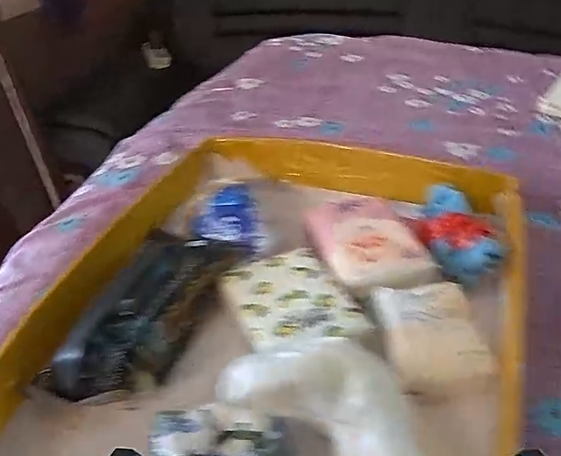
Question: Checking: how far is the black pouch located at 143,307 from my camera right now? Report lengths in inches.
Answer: 9.7 inches

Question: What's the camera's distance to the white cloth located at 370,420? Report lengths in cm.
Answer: 16.8 centimetres

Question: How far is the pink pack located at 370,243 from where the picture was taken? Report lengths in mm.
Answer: 277 millimetres

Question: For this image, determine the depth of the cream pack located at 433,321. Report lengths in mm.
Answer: 232 millimetres

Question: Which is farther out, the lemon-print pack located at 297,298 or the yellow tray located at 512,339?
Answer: the lemon-print pack

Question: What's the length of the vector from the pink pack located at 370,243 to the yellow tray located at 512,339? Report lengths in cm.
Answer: 10.2 centimetres

